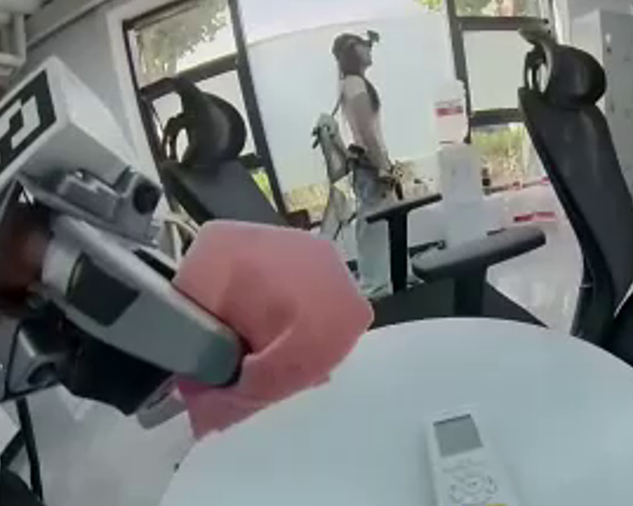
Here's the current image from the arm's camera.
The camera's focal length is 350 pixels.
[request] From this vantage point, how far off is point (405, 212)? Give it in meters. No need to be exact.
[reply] Point (405, 212) sits about 1.11 m away.
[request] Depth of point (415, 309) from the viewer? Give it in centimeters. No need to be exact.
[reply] Roughly 96 cm.
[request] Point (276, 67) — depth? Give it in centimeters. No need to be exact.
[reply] 337 cm from the camera.
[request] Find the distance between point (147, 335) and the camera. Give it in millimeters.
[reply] It's 151 mm away.
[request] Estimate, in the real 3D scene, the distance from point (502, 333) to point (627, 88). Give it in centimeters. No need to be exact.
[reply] Straight line: 304 cm.
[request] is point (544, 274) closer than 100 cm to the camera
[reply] No
